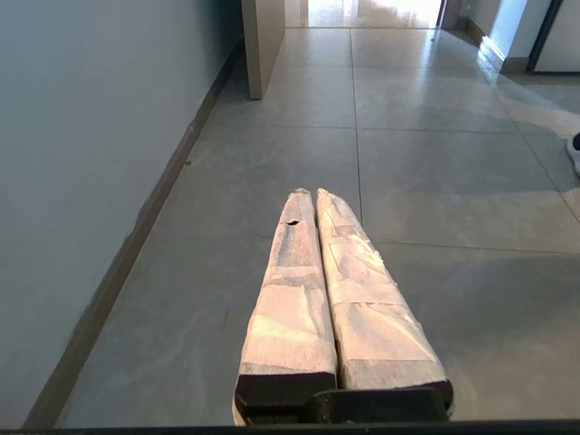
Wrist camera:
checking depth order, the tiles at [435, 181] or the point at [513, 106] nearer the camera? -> the tiles at [435, 181]
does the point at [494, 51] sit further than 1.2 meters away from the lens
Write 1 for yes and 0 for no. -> 1
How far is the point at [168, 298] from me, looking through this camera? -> 95.7 centimeters
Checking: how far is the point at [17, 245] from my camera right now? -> 64.8 centimeters
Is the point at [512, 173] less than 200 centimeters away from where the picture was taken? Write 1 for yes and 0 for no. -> 1
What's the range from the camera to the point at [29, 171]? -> 66.9 centimeters
